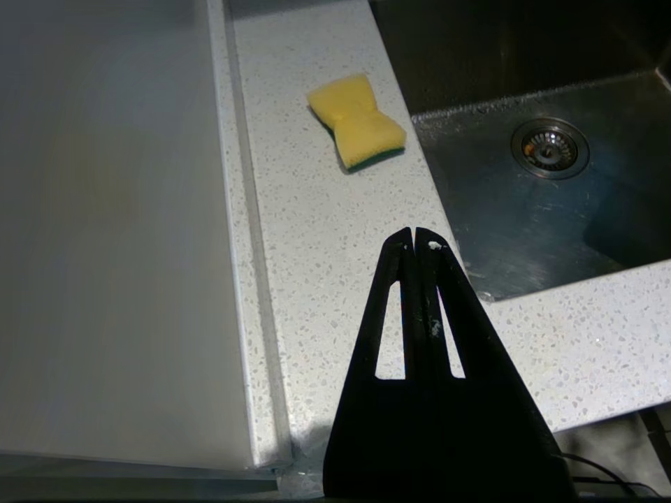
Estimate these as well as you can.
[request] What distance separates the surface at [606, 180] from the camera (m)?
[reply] It's about 0.626 m away.
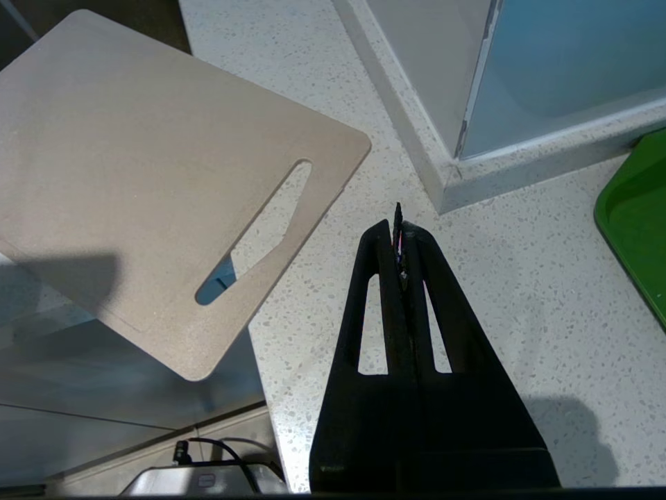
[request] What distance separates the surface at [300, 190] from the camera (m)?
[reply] It's about 0.375 m away.
